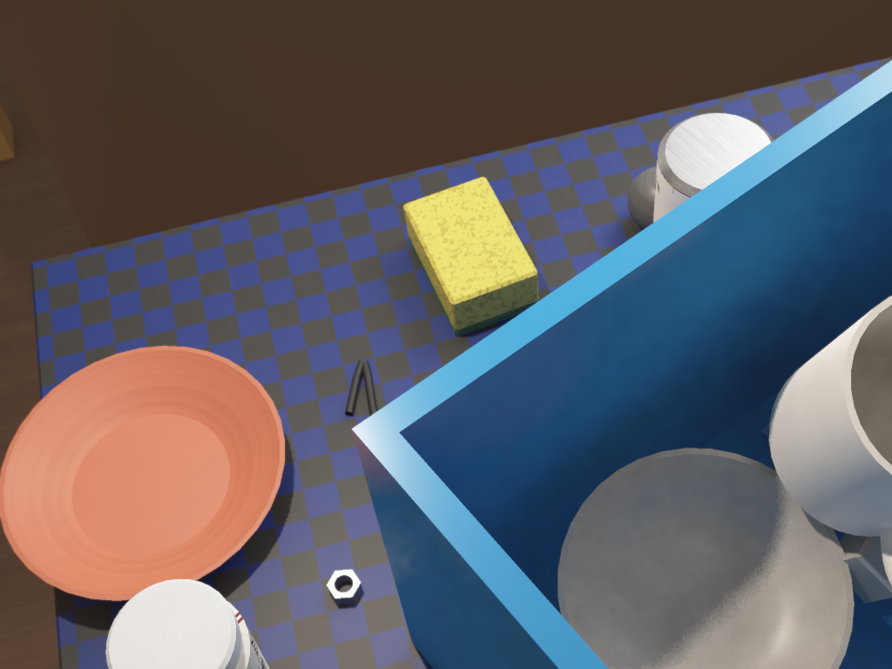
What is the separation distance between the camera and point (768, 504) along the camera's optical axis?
63.9 centimetres

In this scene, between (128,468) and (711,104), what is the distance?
458mm

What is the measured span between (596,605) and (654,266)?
0.546 ft

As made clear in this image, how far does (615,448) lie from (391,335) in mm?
199

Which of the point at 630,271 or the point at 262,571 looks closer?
the point at 630,271

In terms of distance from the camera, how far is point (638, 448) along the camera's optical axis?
0.699 metres

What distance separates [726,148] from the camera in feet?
2.392

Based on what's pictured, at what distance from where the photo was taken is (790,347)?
0.743 m

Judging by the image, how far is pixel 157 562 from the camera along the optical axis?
2.436 ft

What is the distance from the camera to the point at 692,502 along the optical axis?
0.648 metres

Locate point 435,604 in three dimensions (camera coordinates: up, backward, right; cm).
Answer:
(-12.1, -59.5, -0.5)

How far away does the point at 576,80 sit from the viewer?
1163mm

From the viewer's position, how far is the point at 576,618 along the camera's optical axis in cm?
61.4

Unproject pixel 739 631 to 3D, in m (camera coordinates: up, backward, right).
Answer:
(-0.140, -0.628, 0.138)

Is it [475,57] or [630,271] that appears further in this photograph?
[475,57]

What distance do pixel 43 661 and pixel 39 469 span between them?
1.058 metres

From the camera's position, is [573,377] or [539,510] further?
[539,510]
